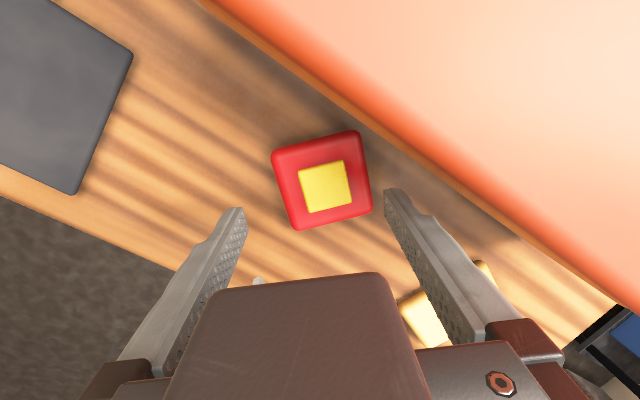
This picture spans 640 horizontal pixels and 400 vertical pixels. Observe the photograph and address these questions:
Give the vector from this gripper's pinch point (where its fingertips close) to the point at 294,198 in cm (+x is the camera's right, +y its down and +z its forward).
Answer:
(-1.3, -0.7, 1.9)

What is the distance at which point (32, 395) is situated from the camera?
1232mm

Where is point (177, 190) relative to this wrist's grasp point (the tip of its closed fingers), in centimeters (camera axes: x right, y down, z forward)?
(-9.2, -1.3, 2.3)

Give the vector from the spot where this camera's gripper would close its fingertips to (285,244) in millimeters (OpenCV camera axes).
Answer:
(-23, 27, 46)

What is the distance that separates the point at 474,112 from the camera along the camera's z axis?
76 millimetres

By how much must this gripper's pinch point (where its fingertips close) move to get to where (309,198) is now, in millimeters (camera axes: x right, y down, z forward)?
(-3, -7, 15)

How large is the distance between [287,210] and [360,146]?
0.208 feet

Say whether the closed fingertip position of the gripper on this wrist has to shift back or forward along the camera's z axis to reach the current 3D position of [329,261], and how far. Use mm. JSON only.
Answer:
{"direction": "forward", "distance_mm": 55}

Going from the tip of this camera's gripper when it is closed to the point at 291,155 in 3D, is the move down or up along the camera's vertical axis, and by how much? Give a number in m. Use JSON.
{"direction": "up", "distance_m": 0.034}

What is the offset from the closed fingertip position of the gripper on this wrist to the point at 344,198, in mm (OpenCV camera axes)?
(19, -7, 18)

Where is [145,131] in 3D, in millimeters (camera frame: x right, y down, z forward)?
(-107, -42, 176)

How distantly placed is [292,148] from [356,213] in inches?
2.42

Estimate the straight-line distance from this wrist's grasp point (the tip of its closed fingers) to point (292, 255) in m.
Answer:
0.064

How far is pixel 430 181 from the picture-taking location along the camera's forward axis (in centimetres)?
20.6

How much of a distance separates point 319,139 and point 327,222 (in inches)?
2.22

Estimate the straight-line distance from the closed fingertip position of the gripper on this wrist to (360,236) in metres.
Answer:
0.063

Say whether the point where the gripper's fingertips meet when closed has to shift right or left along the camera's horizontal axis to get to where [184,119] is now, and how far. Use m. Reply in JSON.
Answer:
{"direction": "left", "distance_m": 0.079}

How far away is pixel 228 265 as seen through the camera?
13.0cm

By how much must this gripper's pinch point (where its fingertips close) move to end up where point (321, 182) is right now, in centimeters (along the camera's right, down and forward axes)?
(0.4, -1.7, 1.2)

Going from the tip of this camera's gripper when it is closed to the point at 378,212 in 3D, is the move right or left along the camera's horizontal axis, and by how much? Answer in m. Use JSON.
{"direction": "right", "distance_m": 0.046}
